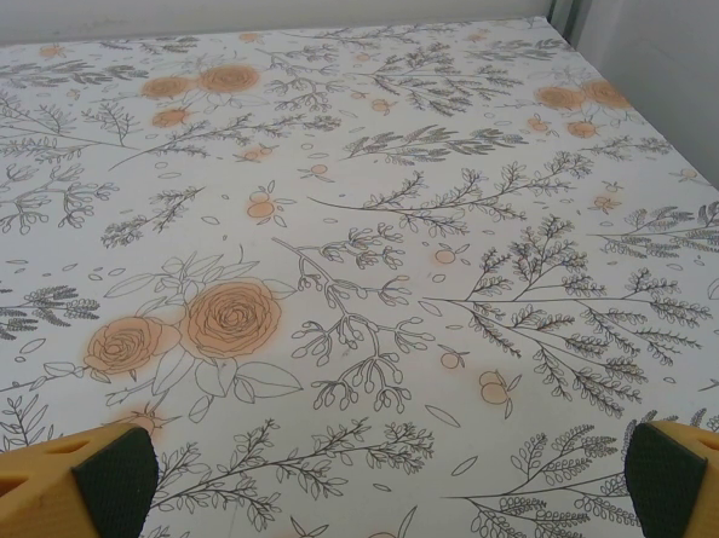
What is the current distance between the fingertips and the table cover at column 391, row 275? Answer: It measures 4.9 in.
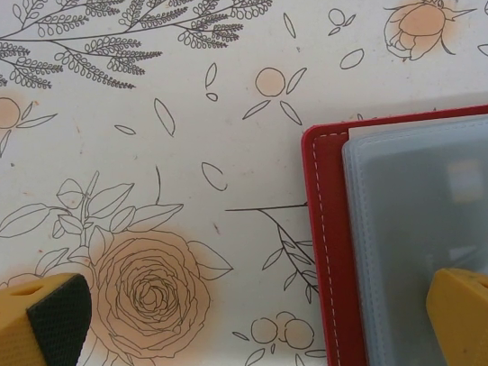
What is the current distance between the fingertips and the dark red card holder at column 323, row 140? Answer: It measures 1.8 in.
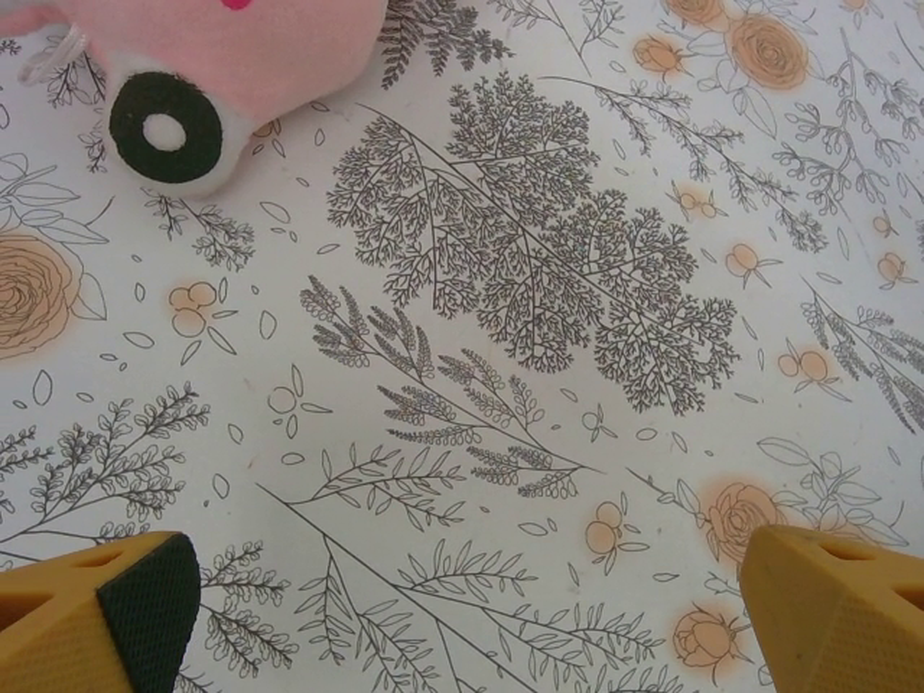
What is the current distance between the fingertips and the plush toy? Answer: It measures 5.4 in.
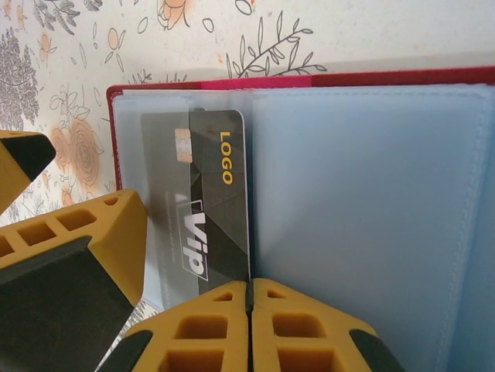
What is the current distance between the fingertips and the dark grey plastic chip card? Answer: It measures 1.9 in.
